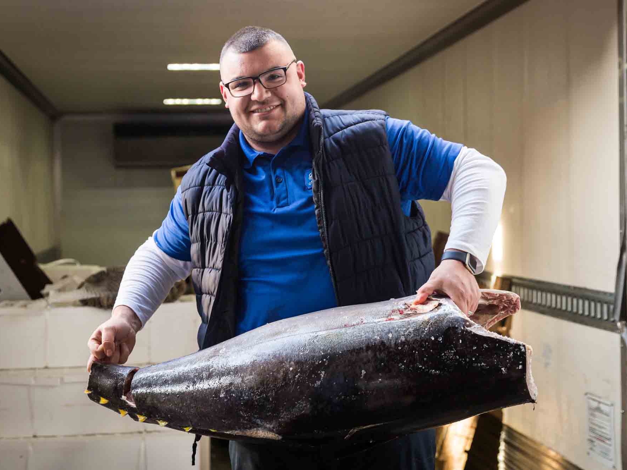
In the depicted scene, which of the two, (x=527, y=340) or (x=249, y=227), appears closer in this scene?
(x=249, y=227)

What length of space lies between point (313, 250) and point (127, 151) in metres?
4.28

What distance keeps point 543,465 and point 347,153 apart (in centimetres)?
213

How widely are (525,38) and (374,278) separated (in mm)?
2165

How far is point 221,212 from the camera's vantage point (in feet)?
3.91

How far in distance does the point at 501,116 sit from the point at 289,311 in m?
2.33

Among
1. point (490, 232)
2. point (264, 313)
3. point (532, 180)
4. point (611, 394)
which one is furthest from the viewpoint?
point (532, 180)

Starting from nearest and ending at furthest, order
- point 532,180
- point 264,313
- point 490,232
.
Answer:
point 490,232
point 264,313
point 532,180

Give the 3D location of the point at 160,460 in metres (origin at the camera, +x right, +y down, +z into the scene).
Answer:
(-0.63, 0.93, 2.53)

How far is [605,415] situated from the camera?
2.41 meters

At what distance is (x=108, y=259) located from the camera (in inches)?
191

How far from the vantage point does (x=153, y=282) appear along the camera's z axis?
1.29 m

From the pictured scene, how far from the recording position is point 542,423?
2.89 metres

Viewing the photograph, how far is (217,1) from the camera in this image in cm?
287

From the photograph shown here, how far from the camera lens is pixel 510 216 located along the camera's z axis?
311 centimetres

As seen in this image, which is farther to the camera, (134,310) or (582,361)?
(582,361)

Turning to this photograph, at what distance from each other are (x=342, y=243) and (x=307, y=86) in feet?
11.9

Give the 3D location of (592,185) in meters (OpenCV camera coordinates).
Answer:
(1.11, -0.20, 2.47)

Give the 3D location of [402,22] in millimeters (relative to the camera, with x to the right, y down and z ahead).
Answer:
(473, -1129, 3266)

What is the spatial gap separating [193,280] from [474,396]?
68 cm

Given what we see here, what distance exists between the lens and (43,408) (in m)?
2.51

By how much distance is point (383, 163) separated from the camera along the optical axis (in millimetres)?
1165

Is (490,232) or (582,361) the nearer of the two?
(490,232)
